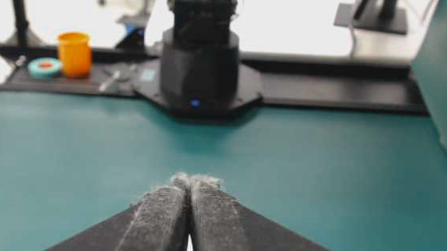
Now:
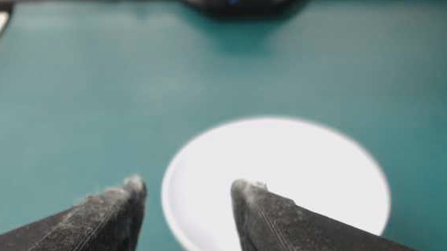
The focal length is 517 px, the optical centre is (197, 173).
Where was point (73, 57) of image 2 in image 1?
[48, 146]
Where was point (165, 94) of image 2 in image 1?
[129, 186]
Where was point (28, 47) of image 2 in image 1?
[6, 133]
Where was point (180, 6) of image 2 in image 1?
[147, 107]
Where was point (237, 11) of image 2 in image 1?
[197, 116]
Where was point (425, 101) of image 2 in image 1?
[354, 206]
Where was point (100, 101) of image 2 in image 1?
[70, 188]
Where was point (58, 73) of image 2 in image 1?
[33, 160]
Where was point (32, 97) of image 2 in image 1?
[7, 180]
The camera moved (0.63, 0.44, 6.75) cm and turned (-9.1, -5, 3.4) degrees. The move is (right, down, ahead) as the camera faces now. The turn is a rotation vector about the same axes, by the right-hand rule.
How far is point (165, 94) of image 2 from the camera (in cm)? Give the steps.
Same point in image 1: (129, 186)
Lens distortion: small
With the camera's turn undone = (129, 186) rotated by (9.1, 5, -3.4) degrees = (173, 106)
Parallax in y = 106 - 94 = 12 px
Pixels from centre = 106 - 173 = -67 px
Depth = (focal length * move down - pixels from centre * move ahead) / parallax = (517 * 0.44 - (-67) * 6.75) / 12 = (227.48 - (-452.25)) / 12 = 679.73 / 12 = 56.6 cm
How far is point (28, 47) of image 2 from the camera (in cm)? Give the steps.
Same point in image 1: (6, 133)
Lens distortion: small
With the camera's turn undone = (6, 133) rotated by (9.1, 5, -3.4) degrees = (48, 61)
Parallax in x = 48 - 28 = 20 px
Pixels from centre = 48 - 197 = -149 px
Depth = (focal length * move right - pixels from centre * move ahead) / parallax = (517 * 0.63 - (-149) * 6.75) / 20 = (325.71 - (-1005.75)) / 20 = 1331.46 / 20 = 66.6 cm
